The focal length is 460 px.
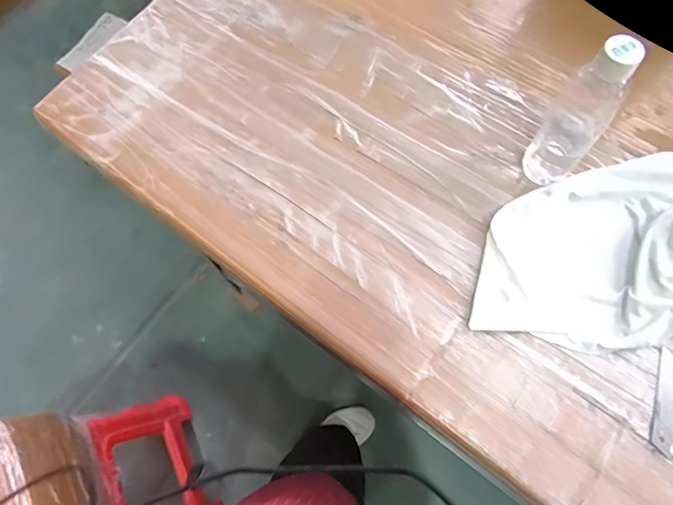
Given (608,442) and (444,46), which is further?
(444,46)

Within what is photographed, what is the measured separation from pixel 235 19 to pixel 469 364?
1.905 feet

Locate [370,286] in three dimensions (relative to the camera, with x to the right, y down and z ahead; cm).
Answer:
(3.8, 3.9, 52.0)

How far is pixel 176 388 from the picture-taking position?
1.350 meters

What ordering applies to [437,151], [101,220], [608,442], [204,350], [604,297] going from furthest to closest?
[101,220], [204,350], [437,151], [604,297], [608,442]

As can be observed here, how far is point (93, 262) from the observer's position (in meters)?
1.491

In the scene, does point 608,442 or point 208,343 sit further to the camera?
point 208,343

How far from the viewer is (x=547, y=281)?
1.706 feet

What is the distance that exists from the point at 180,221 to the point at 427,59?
15.63 inches

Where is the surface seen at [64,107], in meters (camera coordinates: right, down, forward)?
(-0.378, -0.202, 0.637)

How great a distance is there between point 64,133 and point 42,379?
3.446 ft

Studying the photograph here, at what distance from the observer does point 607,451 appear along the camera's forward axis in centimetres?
46.3

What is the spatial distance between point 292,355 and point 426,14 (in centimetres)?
97.1

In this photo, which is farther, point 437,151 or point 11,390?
point 11,390

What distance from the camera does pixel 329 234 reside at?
0.550m

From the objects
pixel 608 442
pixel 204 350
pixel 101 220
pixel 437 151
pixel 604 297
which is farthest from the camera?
pixel 101 220

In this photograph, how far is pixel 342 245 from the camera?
1.781ft

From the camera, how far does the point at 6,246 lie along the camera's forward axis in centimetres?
154.7

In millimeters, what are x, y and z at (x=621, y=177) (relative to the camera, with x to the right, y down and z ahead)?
(336, -88, 548)

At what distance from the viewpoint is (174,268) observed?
145.5 centimetres

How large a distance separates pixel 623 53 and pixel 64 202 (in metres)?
1.674

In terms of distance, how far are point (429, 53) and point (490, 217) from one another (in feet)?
0.841

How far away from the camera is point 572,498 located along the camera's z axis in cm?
45.0
